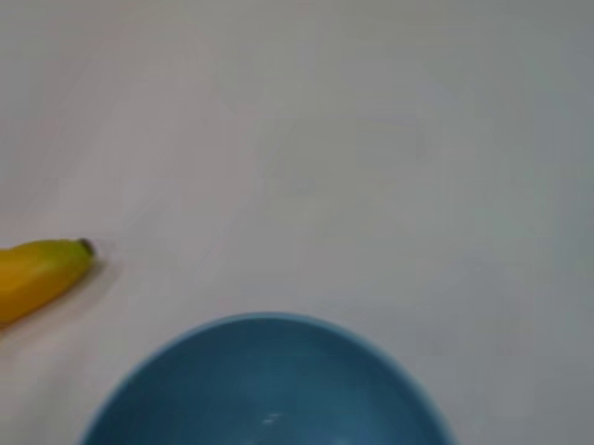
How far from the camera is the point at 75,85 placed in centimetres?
46.1

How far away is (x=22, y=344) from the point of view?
1.088ft

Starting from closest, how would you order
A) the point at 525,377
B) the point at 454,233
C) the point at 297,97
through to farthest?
1. the point at 525,377
2. the point at 454,233
3. the point at 297,97

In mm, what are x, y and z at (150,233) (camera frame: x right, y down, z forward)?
(-97, 6, 358)

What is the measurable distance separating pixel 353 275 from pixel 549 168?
0.420 feet

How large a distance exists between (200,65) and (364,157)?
16.8 cm

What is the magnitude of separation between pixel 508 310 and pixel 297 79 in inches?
8.78

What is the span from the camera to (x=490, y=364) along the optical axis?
0.267m

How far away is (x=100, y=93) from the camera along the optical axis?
0.449 m

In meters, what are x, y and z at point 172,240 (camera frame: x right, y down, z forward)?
(-0.082, 0.010, 0.351)

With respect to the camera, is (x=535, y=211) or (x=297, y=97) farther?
(x=297, y=97)

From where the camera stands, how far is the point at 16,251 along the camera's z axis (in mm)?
334

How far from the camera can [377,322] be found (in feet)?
0.954

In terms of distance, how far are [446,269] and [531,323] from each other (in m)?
0.049

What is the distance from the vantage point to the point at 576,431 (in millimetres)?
244

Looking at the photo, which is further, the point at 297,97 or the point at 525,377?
the point at 297,97

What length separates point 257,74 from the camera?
0.421 metres

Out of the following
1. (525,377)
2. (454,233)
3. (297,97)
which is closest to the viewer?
(525,377)

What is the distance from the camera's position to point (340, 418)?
0.256m

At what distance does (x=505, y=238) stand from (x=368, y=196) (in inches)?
3.21

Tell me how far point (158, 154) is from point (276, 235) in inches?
4.69

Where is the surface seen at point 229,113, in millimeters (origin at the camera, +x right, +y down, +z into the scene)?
(-53, -79, 404)
